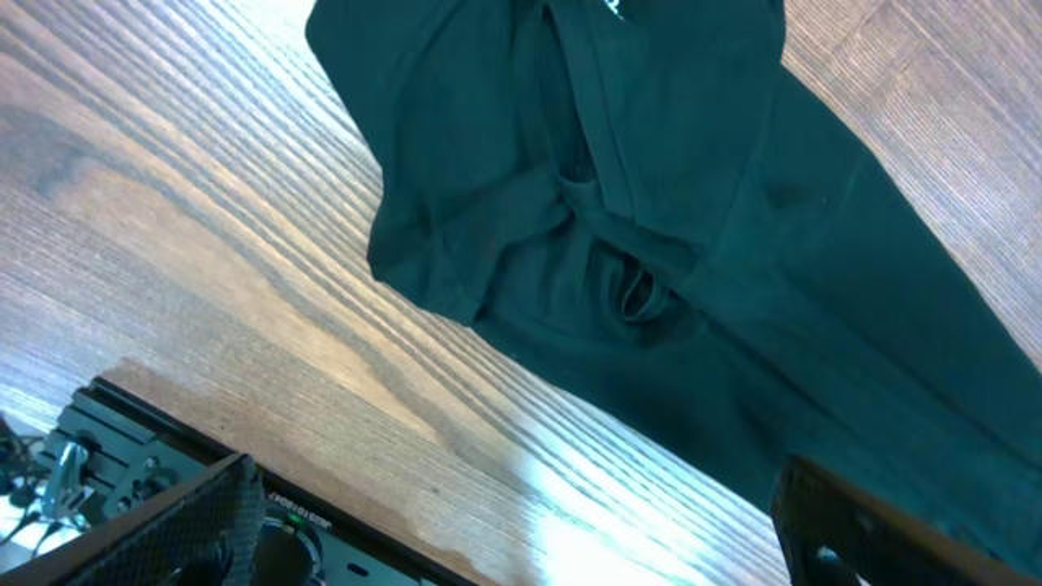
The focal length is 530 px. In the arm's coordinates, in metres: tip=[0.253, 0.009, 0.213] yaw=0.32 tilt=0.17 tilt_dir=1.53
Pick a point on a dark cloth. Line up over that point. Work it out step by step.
Dark cloth: pixel (645, 218)
Going straight down, the gripper lands at: (498, 250)
Error right in the picture ≈ 0.076 m
Error up in the picture ≈ 0.018 m
Picture right, in the arm's axes = (cos(yaw), sin(yaw)) = (cos(0.32), sin(0.32)) = (0.949, 0.315)
Picture up, in the arm's axes = (-sin(yaw), cos(yaw)) = (-0.315, 0.949)
Move = error right × picture right + error up × picture up = 0.076 × (0.949, 0.315) + 0.018 × (-0.315, 0.949) = (0.066, 0.041) m
Target = tip + move = (0.253, 0.009) + (0.066, 0.041) = (0.319, 0.050) m
Distance to move = √(0.066² + 0.041²) = 0.078 m
Lined up already (within 0.02 m)? 0.078 ≥ 0.02, so no
